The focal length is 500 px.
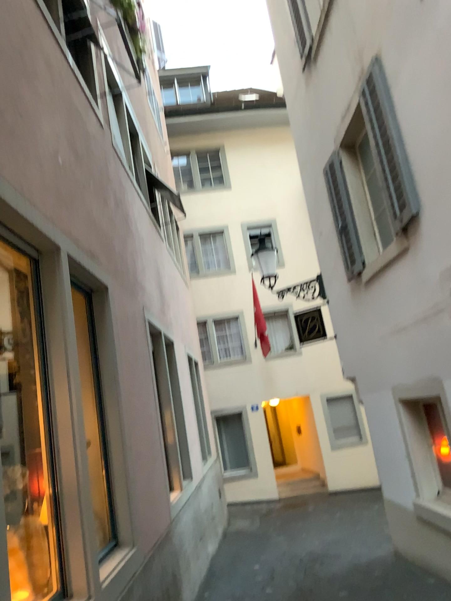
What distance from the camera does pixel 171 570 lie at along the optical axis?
14.6 feet

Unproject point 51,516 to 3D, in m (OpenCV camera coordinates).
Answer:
(-0.99, 1.28, 2.88)

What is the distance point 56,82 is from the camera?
3.72 m

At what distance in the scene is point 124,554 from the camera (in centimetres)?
331

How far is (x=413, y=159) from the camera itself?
4.12 m

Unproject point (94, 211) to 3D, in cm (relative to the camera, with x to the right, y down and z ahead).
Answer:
(-109, -69, 418)

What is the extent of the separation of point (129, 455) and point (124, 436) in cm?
15

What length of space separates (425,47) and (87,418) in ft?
12.4

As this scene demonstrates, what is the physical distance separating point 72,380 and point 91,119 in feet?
9.32

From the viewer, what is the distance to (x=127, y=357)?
14.2 ft

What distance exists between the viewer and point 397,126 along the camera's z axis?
14.0 ft

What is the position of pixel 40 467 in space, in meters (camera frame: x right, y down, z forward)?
(-1.08, 1.01, 2.92)

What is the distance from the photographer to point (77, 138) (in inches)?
159

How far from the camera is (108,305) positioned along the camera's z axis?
13.8 ft

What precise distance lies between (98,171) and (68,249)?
5.20 feet

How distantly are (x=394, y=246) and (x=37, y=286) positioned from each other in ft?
10.5

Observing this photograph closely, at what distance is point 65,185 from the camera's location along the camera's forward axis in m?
3.50
